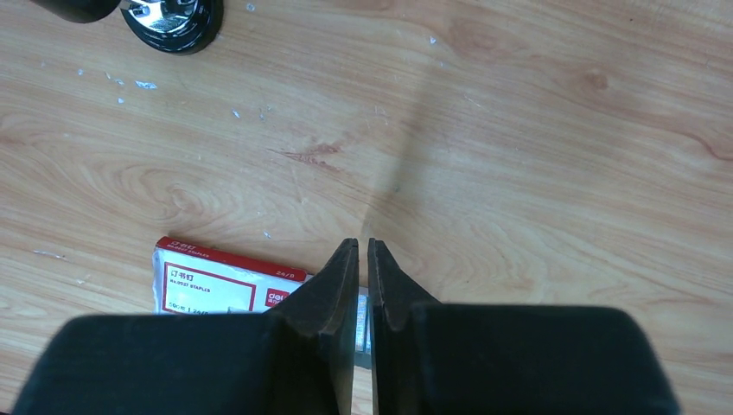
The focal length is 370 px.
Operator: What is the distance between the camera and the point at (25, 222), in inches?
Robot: 6.9 in
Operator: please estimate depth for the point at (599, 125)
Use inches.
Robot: 5.7 in
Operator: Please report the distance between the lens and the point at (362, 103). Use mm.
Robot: 147 mm
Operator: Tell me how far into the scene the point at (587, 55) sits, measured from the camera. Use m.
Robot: 0.137 m
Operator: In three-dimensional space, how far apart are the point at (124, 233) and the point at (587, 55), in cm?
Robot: 21.0 cm
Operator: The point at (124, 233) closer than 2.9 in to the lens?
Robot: nope
